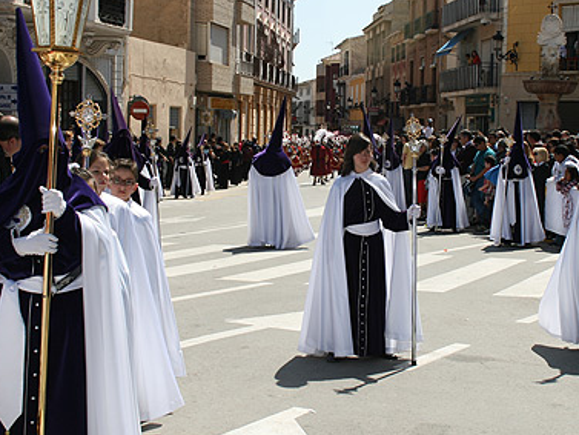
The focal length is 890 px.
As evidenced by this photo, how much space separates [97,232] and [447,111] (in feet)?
143

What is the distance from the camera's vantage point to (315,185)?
34503mm

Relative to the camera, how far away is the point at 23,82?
4472 mm

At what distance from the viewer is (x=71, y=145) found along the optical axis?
8612 millimetres

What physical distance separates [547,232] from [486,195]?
227 cm

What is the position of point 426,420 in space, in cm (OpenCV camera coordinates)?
(95, 141, 625)

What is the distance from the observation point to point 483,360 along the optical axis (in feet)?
25.9

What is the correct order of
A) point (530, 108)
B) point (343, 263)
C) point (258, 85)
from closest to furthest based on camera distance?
point (343, 263)
point (530, 108)
point (258, 85)

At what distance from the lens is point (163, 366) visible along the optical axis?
19.8 feet

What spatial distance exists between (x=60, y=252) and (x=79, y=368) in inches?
23.1

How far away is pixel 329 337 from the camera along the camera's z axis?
7825mm

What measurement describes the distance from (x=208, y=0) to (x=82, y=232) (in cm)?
3505

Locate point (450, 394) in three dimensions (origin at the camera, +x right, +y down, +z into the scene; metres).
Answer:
(1.23, 1.35, 6.86)

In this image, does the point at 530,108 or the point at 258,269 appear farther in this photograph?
the point at 530,108

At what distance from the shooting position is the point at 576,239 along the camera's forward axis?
840cm

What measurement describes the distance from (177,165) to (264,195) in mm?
11328

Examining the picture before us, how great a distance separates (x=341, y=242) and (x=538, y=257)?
24.7 ft

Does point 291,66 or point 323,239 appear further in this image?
point 291,66

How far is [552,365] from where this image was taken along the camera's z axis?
781cm

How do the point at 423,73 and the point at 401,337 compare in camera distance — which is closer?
the point at 401,337

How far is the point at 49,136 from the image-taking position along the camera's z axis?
4.44 metres

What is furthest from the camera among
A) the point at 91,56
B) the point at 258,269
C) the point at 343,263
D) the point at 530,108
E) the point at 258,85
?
the point at 258,85

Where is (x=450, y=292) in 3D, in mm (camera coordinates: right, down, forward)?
(2004, 934, 11090)
